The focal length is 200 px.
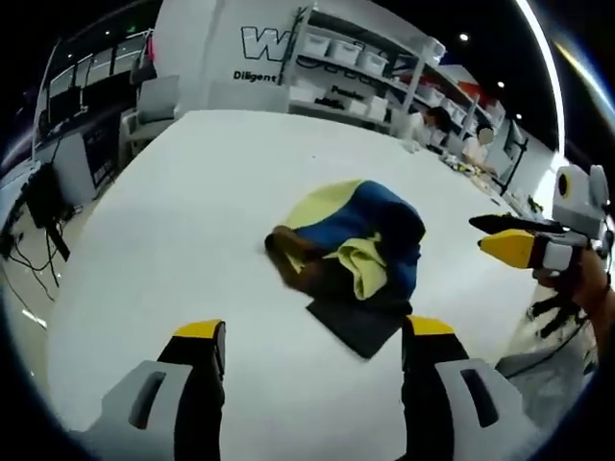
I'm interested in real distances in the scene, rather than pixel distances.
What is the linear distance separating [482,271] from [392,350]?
1.512ft

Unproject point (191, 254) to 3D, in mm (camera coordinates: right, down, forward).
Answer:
(-160, 32, 235)

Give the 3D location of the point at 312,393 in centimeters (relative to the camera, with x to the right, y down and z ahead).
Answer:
(0.1, 16.5, 15.8)

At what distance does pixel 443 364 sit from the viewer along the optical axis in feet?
0.177

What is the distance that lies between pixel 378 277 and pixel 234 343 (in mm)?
196

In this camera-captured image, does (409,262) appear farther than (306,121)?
No

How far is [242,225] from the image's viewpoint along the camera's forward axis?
305 mm

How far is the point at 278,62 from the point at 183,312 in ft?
8.961

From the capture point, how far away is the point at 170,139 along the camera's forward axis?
1.503 ft

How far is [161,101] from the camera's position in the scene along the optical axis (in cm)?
128.4

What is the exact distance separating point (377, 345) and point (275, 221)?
0.793ft

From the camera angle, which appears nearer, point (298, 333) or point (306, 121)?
point (298, 333)

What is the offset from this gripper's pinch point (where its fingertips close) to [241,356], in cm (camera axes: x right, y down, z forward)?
(-6.8, 7.7, 4.3)

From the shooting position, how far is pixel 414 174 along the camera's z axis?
2.928 ft

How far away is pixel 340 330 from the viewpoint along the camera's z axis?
0.221 m

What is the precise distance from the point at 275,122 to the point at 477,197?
141.3 centimetres

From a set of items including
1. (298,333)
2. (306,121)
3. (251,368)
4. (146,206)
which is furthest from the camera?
(306,121)

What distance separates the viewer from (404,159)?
1052 millimetres

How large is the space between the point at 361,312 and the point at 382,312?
0.108 feet

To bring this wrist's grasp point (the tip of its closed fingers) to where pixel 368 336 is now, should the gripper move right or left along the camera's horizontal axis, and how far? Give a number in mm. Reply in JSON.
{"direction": "right", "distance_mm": 73}

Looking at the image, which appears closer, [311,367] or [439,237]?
[311,367]

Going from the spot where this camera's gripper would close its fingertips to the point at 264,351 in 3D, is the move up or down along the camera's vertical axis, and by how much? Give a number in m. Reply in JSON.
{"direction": "down", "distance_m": 0.074}

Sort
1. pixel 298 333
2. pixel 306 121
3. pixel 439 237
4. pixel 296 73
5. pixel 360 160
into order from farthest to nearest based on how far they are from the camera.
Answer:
pixel 296 73 > pixel 306 121 > pixel 360 160 > pixel 439 237 > pixel 298 333

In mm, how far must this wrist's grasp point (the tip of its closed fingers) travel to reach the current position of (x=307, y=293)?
129

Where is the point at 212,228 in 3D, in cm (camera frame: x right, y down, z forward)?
(-14.9, -0.4, 28.0)

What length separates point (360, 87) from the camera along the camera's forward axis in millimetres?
2067

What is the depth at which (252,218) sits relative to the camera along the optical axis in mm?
322
